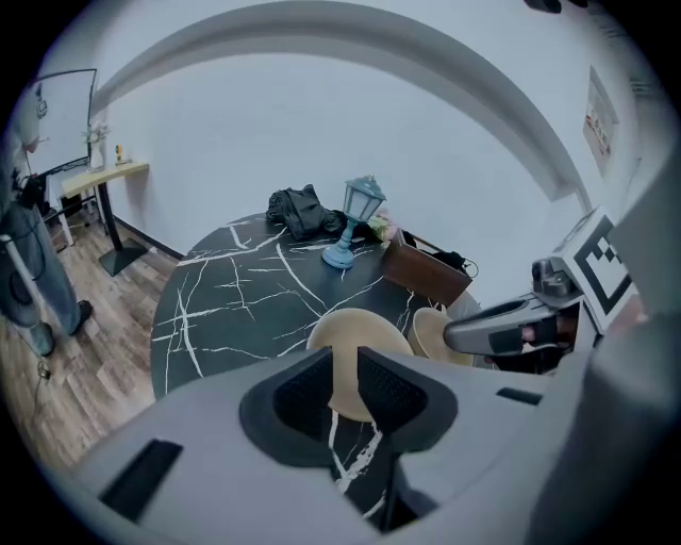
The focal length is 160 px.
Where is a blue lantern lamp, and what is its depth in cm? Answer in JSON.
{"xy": [365, 196], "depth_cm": 25.6}
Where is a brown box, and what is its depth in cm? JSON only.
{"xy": [410, 267], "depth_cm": 34.1}
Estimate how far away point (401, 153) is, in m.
0.495
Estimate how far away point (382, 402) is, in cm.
7.5
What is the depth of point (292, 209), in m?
0.360
